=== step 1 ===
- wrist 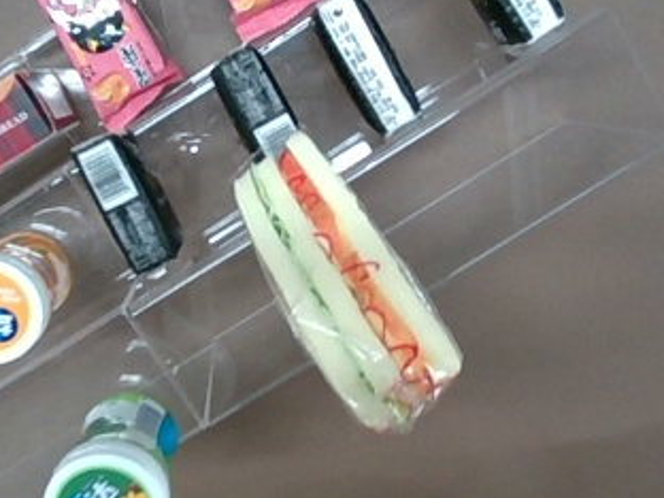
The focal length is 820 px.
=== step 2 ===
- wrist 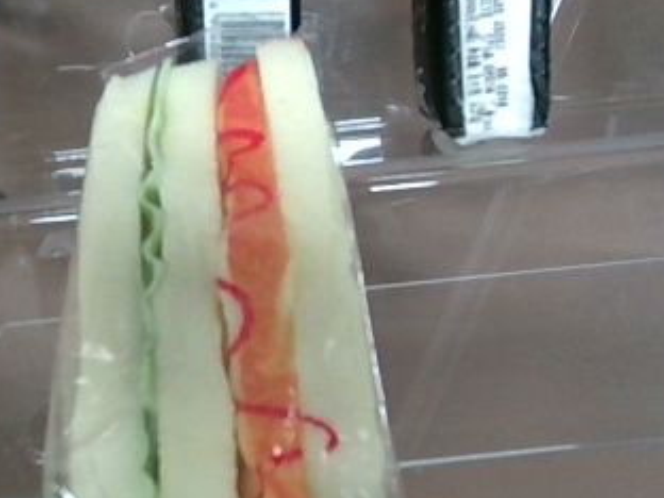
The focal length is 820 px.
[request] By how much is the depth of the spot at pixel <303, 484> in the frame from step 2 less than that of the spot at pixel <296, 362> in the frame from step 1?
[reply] 455 mm
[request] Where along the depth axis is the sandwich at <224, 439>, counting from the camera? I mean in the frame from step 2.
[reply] 131 mm
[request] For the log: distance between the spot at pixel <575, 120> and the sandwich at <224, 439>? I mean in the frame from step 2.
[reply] 255 mm
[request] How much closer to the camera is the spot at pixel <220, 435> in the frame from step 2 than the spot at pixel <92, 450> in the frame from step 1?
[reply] 224 mm
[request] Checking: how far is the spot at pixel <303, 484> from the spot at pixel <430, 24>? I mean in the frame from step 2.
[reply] 120 mm
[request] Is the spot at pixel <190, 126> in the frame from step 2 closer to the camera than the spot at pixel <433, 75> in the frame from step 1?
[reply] Yes
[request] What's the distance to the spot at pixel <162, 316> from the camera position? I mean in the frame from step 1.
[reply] 571 mm
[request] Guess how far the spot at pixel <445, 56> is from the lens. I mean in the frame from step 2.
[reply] 197 mm
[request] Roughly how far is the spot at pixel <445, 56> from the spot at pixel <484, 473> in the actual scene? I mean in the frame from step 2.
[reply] 237 mm
